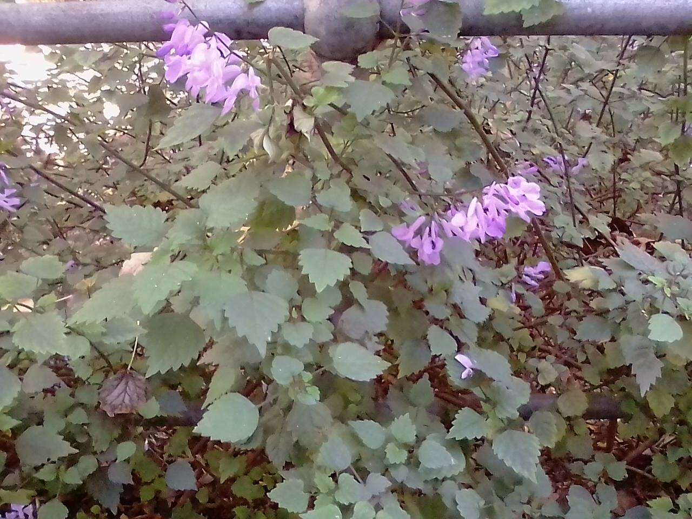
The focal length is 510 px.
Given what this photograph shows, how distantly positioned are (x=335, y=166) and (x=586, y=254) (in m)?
1.42

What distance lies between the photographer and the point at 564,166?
184 cm

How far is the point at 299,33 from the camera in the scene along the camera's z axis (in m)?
0.67

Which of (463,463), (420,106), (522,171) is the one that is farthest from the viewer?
(522,171)

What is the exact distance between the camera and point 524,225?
1.30 m

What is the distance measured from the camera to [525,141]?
1.65 meters

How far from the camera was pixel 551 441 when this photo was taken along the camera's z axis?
3.51 ft

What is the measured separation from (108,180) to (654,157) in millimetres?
1786

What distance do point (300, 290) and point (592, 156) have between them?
1332mm

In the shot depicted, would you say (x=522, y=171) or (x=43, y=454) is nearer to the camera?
(x=43, y=454)

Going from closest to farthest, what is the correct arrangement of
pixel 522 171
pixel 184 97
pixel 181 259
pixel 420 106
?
pixel 181 259 → pixel 420 106 → pixel 522 171 → pixel 184 97

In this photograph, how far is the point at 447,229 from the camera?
91 cm

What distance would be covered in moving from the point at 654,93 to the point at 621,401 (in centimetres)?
111

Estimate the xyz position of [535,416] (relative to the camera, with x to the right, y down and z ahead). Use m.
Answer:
(0.41, 0.34, 1.10)

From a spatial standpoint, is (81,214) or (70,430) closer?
(70,430)

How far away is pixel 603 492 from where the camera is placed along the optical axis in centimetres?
114

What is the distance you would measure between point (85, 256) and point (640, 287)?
151 centimetres

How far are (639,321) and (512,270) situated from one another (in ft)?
1.36

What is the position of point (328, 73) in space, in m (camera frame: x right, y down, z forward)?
(-0.03, -0.28, 0.76)

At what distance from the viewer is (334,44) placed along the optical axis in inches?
32.7

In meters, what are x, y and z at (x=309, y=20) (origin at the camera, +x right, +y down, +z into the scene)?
(-0.06, -0.37, 0.79)

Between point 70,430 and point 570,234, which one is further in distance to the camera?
point 570,234

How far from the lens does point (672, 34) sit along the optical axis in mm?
785
